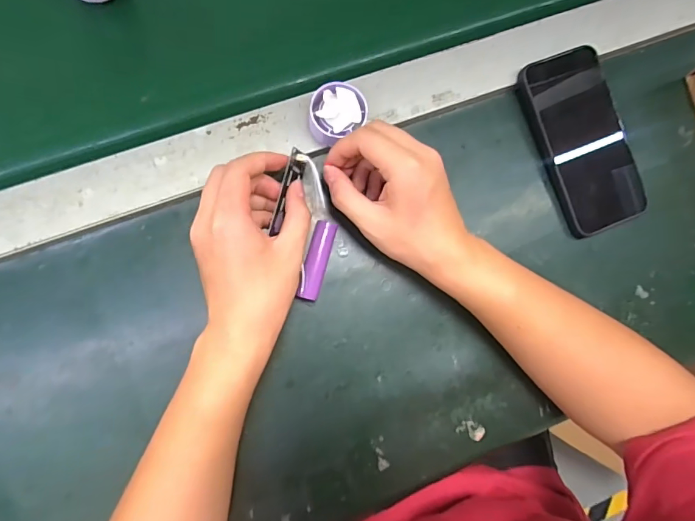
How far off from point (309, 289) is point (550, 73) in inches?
11.33

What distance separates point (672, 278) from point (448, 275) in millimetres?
238

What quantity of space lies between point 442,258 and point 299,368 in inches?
5.99

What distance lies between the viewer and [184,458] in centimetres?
29.5

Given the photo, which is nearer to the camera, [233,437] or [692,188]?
[233,437]

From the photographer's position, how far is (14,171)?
35.5cm

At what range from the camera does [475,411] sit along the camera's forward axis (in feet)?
1.252

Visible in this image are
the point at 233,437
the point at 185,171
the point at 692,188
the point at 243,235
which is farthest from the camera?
the point at 692,188

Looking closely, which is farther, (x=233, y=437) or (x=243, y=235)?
(x=233, y=437)

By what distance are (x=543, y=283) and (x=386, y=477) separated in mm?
209

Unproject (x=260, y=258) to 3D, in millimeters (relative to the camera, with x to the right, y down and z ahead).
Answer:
(-59, -1, 295)

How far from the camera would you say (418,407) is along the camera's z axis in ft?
1.230

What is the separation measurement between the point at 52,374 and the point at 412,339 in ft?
0.955

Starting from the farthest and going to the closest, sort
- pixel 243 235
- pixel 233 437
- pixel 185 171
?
pixel 185 171, pixel 233 437, pixel 243 235

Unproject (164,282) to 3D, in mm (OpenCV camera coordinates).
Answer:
(-148, 17, 350)

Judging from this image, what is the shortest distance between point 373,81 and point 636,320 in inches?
12.75

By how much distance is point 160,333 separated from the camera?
1.145ft

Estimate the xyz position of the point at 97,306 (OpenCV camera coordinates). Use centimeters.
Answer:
(-19.7, 3.6, 34.4)

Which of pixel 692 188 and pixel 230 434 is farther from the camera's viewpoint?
pixel 692 188

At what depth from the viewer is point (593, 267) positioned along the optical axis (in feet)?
1.313

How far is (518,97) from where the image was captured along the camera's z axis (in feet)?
1.290

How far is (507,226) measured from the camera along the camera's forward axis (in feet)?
1.310

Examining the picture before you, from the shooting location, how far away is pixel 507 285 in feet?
1.080
